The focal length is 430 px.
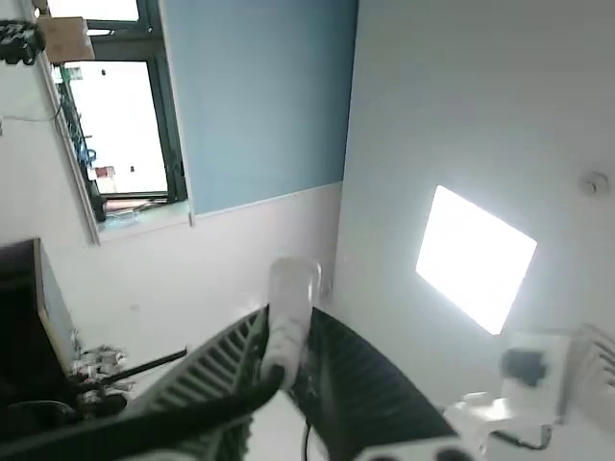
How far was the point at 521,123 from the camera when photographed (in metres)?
1.512

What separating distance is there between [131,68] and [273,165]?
2.658 ft

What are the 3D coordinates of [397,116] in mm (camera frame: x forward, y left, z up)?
(2069, -426, 553)

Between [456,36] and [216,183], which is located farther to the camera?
[216,183]

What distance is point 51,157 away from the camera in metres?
1.952

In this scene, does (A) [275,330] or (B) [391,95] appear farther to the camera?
(B) [391,95]

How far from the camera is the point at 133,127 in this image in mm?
2107

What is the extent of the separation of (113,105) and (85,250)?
74.3 cm

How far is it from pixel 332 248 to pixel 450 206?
1.232 m

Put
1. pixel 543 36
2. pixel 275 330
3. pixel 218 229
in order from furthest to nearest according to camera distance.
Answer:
pixel 218 229 → pixel 543 36 → pixel 275 330

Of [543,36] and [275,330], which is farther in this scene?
[543,36]

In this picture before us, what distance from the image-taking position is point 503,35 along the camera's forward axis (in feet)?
4.929

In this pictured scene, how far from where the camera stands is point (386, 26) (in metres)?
2.001

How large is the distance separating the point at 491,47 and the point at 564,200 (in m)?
0.596

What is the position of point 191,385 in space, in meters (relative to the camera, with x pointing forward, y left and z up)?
(0.094, 0.025, -0.033)

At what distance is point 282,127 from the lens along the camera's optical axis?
7.412 ft

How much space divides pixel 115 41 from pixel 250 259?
1370mm

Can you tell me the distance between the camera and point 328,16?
6.893ft

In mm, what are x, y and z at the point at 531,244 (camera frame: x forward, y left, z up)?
(1532, -787, -41)

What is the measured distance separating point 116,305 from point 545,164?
2.197 metres

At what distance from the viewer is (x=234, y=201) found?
2.329m

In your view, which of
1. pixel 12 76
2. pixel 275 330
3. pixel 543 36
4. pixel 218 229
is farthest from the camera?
pixel 218 229

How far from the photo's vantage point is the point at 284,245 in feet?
9.104
